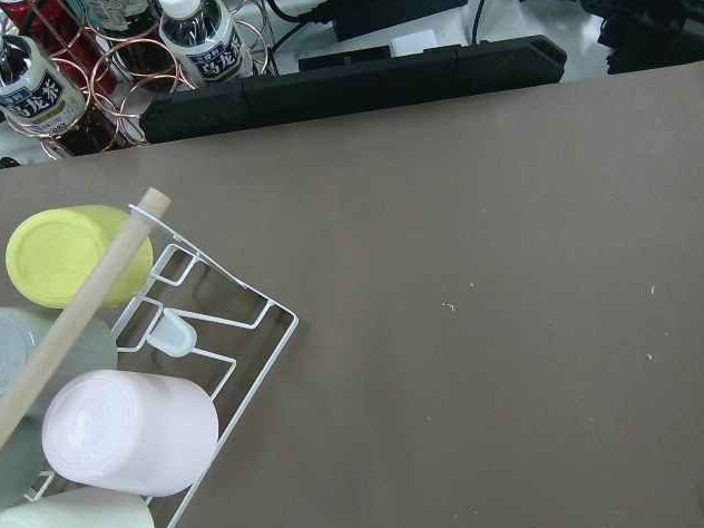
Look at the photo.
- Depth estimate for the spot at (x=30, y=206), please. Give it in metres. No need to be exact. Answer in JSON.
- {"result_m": 0.49}
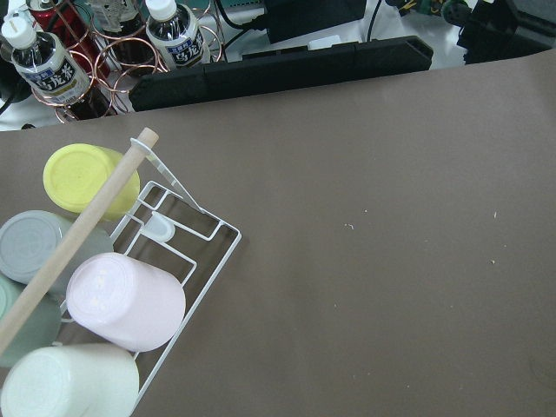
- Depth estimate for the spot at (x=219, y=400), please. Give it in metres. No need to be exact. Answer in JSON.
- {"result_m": 0.42}
